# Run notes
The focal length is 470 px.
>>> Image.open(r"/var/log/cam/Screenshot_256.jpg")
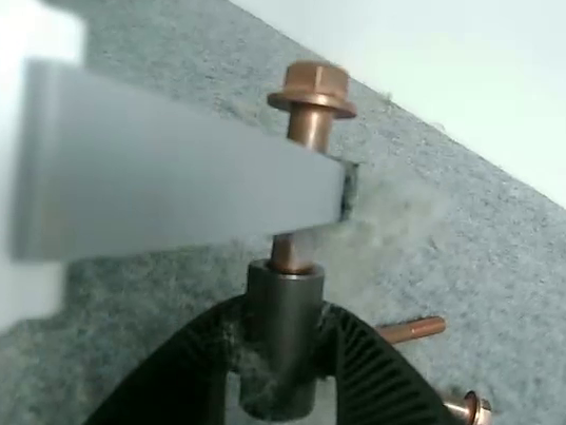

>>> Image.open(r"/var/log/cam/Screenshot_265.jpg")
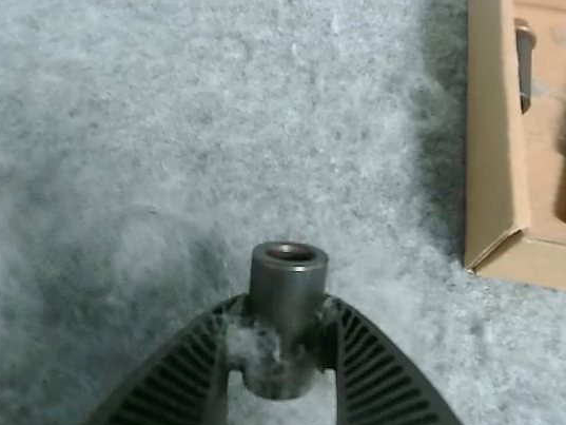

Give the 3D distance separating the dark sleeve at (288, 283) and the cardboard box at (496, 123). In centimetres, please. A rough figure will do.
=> 11 cm
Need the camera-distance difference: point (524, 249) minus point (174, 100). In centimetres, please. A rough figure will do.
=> -5 cm
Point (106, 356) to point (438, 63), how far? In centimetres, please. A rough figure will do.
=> 19 cm
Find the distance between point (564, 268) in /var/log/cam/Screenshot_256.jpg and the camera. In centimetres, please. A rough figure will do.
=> 36 cm
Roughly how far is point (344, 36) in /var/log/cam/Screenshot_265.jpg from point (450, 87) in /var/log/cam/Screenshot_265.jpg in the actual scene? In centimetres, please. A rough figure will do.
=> 6 cm
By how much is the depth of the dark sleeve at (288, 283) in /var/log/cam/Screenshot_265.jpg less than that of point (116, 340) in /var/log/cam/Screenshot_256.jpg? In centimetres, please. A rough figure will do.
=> 11 cm
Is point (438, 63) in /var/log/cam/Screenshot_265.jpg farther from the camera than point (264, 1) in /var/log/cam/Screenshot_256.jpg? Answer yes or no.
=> No
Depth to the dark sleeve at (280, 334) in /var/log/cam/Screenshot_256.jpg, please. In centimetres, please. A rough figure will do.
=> 11 cm
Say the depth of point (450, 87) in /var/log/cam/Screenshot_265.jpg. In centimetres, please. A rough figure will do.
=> 22 cm
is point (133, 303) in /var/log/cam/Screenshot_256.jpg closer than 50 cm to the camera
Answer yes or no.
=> Yes
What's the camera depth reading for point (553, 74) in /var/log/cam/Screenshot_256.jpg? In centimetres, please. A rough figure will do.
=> 40 cm
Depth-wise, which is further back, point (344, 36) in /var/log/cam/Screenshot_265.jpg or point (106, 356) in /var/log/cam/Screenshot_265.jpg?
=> Point (344, 36) in /var/log/cam/Screenshot_265.jpg
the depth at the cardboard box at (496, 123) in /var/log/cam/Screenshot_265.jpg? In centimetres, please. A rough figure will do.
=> 17 cm
